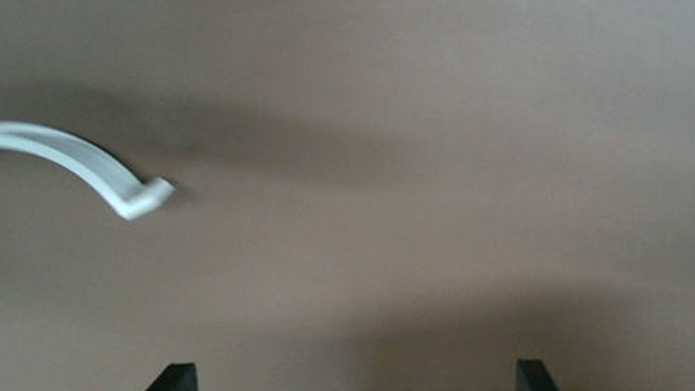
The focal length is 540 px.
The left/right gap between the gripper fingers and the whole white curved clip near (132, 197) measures 15 centimeters left.
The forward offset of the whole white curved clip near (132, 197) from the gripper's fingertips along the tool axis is 17 centimeters.
